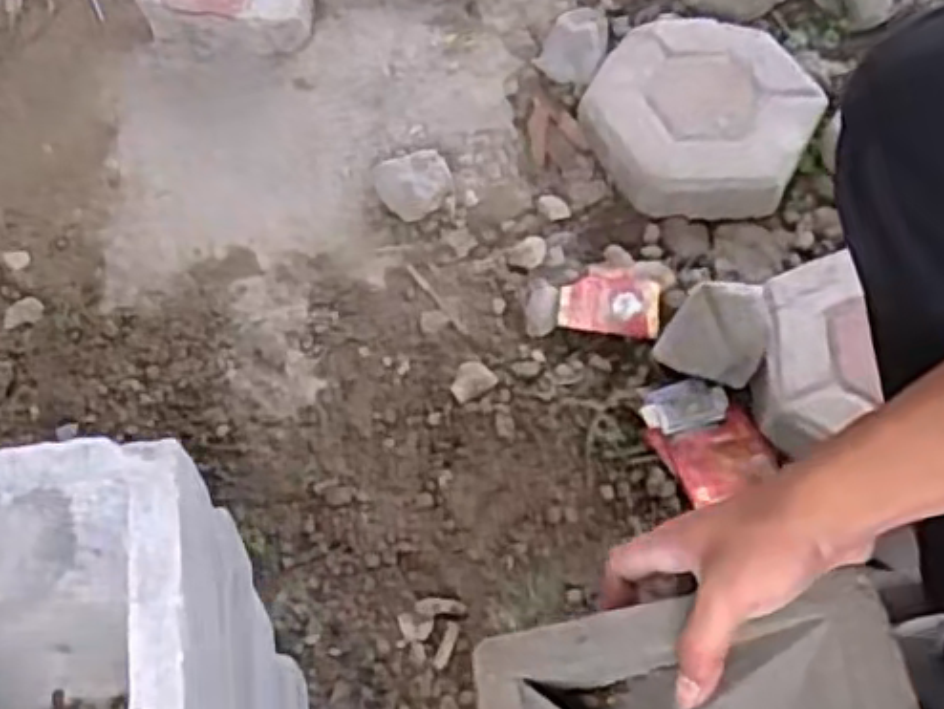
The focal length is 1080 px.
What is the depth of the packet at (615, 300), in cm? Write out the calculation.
Opposite edges: (557, 305), (660, 304)
Real span ≈ 8.8 cm
Span in pixels = √((660 − 557)² + (305 − 304)²) = 103 px
Distance from the camera = focal length × real span ÷ span in pixels = 1080 × 8.8 ÷ 103 = 92.3 cm
